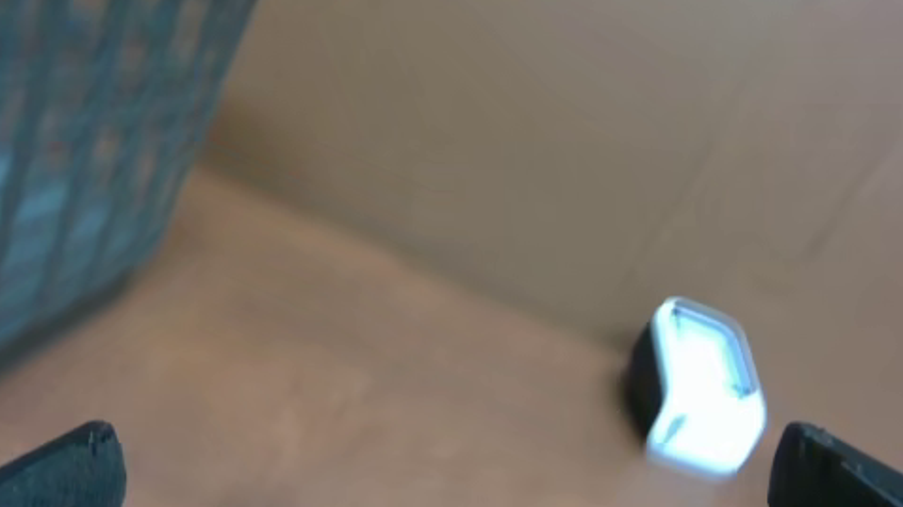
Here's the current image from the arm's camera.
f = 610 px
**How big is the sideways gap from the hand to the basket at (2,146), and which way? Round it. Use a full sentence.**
The left/right displacement of the basket relative to the tool tip is 16 cm left.

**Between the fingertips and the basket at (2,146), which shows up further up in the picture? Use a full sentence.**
The basket at (2,146) is further up in the picture.

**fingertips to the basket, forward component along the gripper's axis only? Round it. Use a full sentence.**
Ignoring sideways offset, the basket is ahead of the fingertips along the gripper's axis by 14 cm.

